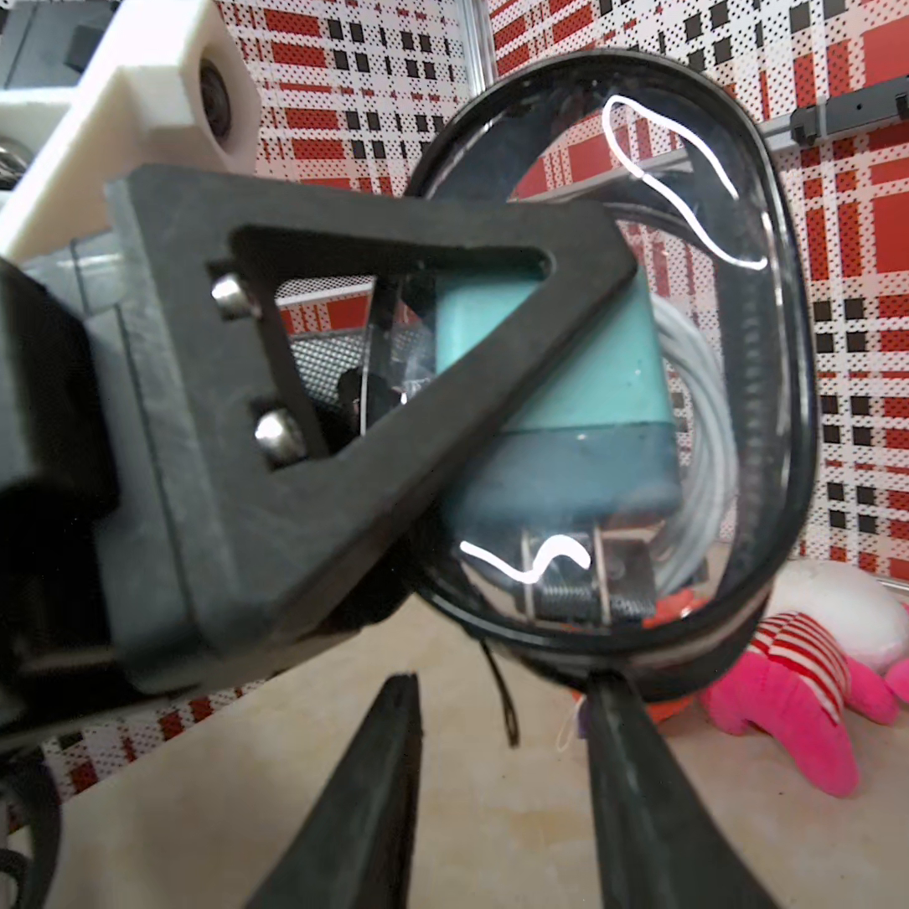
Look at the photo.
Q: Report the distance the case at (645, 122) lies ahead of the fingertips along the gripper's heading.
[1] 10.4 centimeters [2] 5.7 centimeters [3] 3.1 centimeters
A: [2] 5.7 centimeters
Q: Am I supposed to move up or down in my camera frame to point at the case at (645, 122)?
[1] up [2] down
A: [1] up
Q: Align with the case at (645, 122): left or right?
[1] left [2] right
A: [2] right
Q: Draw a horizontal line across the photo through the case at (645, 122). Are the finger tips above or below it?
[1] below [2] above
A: [1] below
